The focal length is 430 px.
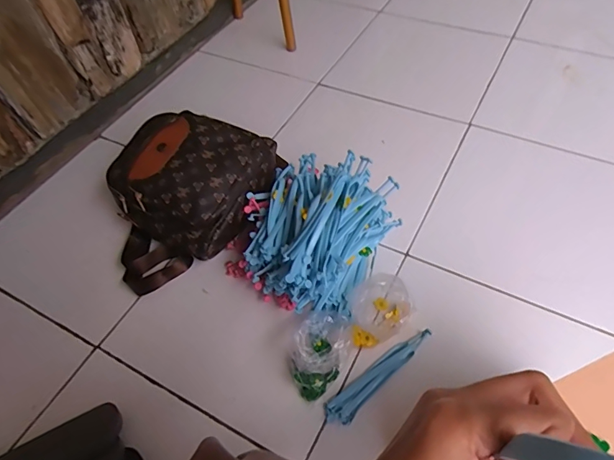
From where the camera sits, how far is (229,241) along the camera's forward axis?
2.614ft

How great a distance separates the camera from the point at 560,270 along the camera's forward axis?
0.756m

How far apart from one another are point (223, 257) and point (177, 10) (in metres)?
0.697

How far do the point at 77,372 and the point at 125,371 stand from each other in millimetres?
78

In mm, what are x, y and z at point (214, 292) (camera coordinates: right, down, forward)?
(-165, 112, 767)

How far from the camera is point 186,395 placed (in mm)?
663

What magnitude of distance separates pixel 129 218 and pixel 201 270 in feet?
0.559

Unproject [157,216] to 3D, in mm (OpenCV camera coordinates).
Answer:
(-262, -23, 758)

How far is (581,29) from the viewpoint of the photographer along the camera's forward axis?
1.329 m

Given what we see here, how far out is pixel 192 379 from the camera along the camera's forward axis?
678 mm

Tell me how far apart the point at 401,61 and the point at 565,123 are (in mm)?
610

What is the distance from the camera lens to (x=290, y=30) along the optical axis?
1.147 meters

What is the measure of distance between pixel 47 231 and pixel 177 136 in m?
0.375

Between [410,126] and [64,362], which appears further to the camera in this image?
[410,126]

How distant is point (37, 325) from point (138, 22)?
0.710m

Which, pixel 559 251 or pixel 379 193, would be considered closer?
pixel 379 193

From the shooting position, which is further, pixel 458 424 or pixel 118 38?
pixel 118 38

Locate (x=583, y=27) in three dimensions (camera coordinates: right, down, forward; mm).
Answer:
(867, -638, 1325)

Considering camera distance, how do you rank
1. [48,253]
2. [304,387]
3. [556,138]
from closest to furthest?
1. [304,387]
2. [48,253]
3. [556,138]

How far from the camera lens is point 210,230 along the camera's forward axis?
740 mm

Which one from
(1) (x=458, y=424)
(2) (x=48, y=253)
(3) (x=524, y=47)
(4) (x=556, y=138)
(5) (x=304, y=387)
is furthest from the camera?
(4) (x=556, y=138)

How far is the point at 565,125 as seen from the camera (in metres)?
1.412

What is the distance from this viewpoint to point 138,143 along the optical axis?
81.3cm
